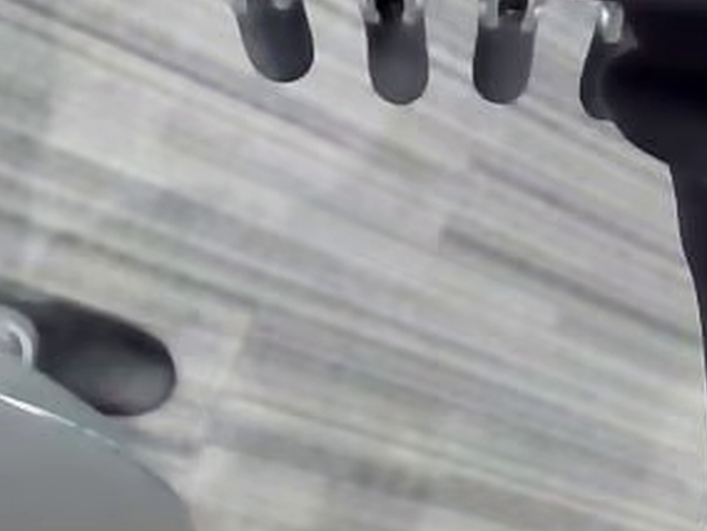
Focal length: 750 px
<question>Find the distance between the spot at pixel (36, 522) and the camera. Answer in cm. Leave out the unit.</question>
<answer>18.7</answer>
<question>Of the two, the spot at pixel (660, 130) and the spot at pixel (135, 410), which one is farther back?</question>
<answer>spot at pixel (135, 410)</answer>
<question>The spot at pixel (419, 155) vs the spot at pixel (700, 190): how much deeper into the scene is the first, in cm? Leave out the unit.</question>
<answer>62.2</answer>
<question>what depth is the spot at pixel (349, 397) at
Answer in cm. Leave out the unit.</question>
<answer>67.5</answer>
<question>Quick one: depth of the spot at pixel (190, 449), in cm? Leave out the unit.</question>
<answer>63.9</answer>
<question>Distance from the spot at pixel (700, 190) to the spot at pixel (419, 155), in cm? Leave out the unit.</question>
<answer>63.0</answer>
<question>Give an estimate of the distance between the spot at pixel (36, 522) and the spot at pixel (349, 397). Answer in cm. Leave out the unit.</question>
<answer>49.7</answer>
